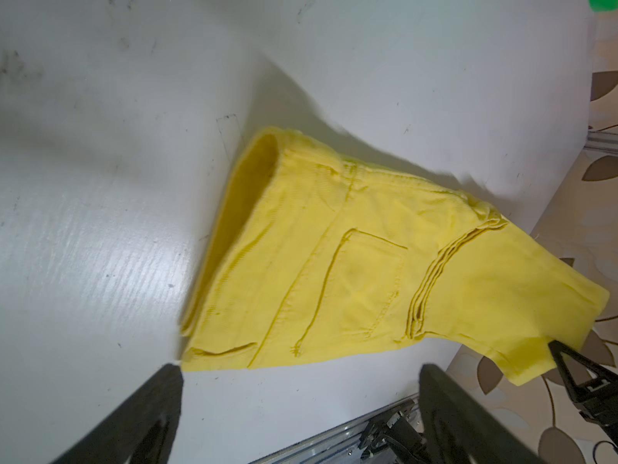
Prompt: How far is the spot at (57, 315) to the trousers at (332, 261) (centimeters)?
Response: 18.3 cm

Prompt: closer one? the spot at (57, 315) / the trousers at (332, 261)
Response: the spot at (57, 315)

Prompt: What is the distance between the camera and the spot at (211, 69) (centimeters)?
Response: 13.0 cm

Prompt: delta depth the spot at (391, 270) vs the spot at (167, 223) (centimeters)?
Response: 15.1 cm

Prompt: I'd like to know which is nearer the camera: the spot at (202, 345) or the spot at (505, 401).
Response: the spot at (202, 345)

